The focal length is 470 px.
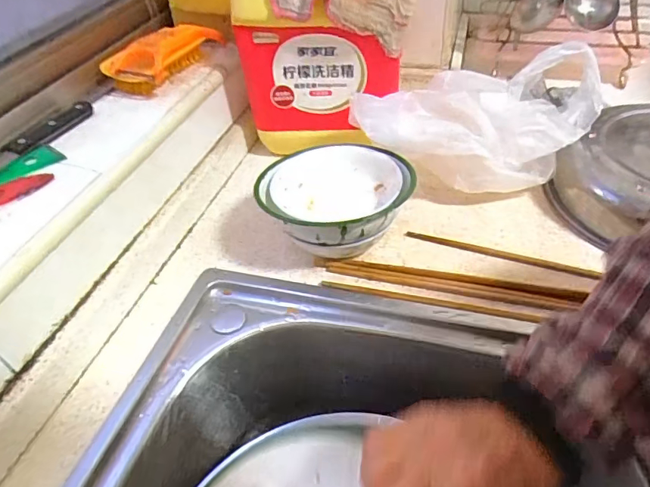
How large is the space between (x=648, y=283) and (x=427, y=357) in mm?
207

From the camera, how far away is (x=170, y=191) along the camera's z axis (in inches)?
21.80

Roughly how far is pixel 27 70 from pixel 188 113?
6.60 inches

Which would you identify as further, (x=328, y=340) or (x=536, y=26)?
(x=536, y=26)

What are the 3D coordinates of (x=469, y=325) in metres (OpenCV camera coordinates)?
(0.134, 0.076, 0.426)

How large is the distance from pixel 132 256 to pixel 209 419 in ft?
0.591

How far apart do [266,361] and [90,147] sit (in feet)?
0.928

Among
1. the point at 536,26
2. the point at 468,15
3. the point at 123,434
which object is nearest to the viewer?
the point at 123,434

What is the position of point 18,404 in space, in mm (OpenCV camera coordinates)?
(-238, 125, 376)

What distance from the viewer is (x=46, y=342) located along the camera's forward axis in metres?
0.412

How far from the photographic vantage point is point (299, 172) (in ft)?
1.773

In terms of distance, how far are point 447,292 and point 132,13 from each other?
1.755 feet

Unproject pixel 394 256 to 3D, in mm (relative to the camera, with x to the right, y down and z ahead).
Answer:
(76, 15, 505)

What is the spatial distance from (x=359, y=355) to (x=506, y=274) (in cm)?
17.0

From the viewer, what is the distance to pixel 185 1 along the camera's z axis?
2.117 feet

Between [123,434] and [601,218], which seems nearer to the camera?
[123,434]

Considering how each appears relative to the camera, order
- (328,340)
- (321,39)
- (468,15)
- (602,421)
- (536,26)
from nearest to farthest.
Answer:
(602,421) → (328,340) → (321,39) → (536,26) → (468,15)

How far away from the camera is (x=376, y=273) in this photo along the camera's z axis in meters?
0.481

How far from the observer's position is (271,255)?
52.3cm

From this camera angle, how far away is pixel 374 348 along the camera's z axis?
1.510 ft

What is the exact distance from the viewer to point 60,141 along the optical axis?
0.485 m

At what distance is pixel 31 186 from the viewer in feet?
1.424

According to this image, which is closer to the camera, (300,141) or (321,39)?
(321,39)
